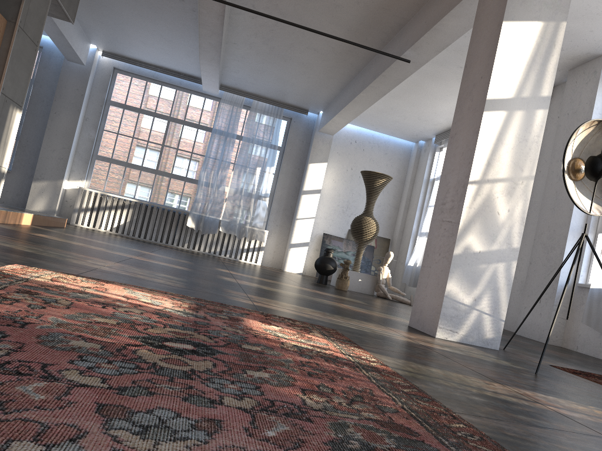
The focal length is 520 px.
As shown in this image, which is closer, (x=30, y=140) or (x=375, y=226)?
(x=375, y=226)

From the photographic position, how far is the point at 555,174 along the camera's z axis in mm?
7455

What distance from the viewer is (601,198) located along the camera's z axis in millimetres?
4070

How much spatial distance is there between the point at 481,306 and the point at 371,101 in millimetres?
6071

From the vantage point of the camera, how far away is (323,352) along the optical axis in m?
2.26

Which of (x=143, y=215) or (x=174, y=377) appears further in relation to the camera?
(x=143, y=215)

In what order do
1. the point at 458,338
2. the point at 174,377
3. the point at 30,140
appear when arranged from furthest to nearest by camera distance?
the point at 30,140, the point at 458,338, the point at 174,377

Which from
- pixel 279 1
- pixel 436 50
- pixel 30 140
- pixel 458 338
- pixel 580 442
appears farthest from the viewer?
pixel 30 140

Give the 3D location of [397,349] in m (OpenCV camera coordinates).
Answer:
(0.42, 0.64, 2.96)

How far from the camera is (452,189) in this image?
4532 millimetres

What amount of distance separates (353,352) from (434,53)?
5611 millimetres

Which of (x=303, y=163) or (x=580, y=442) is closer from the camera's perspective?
(x=580, y=442)

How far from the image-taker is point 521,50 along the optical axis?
14.4 ft

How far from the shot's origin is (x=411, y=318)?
4.75 meters

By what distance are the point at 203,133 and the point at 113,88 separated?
2.22 m

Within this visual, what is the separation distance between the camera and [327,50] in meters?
8.93

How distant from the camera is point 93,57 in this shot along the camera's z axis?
11604 mm

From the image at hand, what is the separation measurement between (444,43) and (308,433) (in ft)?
21.0

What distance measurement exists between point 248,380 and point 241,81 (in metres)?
11.1

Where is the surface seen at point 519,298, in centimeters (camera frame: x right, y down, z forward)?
(301, 95, 798)

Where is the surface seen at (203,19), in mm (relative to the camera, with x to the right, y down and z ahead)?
(-1758, -3188, 7612)

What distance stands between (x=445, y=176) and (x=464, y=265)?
3.00 feet

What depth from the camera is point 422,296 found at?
4620 millimetres
